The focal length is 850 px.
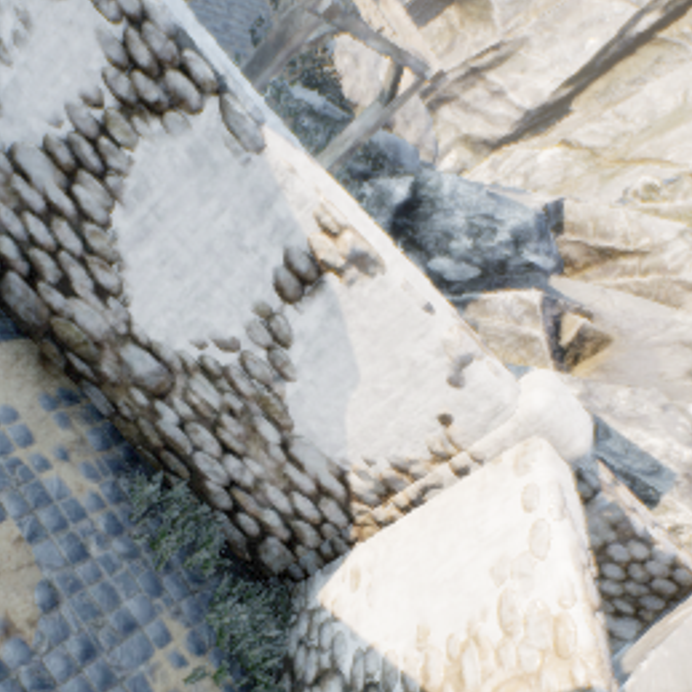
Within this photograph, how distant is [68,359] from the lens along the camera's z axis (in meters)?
7.69

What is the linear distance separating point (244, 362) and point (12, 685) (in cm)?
318

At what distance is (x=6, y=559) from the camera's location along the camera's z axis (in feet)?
19.6

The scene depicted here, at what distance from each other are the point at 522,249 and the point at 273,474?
9.93 meters

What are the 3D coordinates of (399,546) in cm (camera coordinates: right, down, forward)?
(44, 173, 712)

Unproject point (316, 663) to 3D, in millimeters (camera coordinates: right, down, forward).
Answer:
(-254, 2730, 6951)

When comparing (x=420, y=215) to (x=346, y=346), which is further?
(x=420, y=215)

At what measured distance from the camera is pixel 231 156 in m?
6.70

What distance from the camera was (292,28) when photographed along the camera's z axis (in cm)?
1015

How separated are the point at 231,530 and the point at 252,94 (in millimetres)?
3750

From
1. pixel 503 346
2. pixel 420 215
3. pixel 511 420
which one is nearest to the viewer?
pixel 511 420

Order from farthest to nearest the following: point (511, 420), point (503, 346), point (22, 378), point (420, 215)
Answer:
point (420, 215), point (503, 346), point (22, 378), point (511, 420)

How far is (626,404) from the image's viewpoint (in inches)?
435

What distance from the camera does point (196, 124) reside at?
21.9 ft

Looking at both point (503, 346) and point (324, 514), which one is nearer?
point (324, 514)

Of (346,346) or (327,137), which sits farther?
(327,137)

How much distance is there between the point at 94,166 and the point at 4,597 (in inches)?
135

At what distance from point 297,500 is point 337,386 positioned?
3.95 ft

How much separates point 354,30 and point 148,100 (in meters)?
4.64

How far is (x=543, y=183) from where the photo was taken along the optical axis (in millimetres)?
28717

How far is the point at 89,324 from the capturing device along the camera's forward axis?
750cm

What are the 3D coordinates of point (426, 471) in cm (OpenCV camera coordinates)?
(65, 109, 716)

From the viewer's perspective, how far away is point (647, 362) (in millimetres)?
13383
